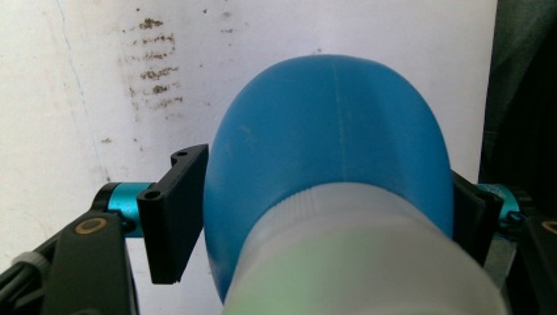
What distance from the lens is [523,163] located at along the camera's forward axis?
313 millimetres

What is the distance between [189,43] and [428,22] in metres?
0.167

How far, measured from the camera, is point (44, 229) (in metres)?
0.239

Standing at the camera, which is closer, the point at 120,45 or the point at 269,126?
the point at 269,126

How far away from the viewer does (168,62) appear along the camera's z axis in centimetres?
20.5

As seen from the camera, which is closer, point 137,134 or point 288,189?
point 288,189

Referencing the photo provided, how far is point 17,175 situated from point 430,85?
0.327 m

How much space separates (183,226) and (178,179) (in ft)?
0.056

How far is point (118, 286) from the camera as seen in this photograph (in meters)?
0.060

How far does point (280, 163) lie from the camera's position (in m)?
0.083

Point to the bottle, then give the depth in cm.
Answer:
[329, 143], 8.4 cm

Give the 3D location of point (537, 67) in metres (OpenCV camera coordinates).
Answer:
(0.248, -0.086, 0.271)

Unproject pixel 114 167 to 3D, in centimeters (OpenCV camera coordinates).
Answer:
(-13.0, 0.8, 22.4)

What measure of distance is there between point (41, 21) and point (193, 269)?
0.220m

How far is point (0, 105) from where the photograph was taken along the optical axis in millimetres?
214

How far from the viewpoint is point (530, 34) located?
0.922 feet

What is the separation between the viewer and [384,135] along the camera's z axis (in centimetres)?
8.8

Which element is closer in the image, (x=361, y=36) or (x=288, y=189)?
(x=288, y=189)
